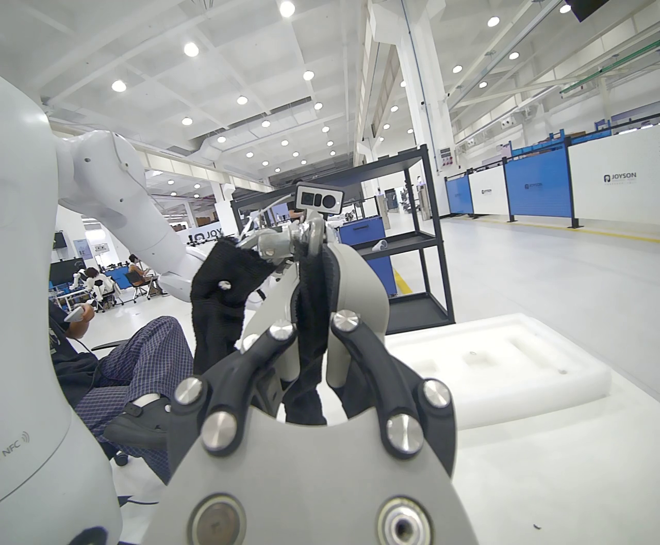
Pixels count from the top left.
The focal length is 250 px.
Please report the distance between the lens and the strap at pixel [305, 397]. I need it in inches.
5.3 inches.
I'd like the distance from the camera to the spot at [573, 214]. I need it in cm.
It's about 281.7 centimetres away.
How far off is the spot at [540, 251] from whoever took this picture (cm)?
That's 249.9 centimetres.
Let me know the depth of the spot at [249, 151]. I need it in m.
Looks like 6.242 metres.
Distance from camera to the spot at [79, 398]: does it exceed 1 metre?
No
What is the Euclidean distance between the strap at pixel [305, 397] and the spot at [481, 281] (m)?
Looks like 2.515 metres.
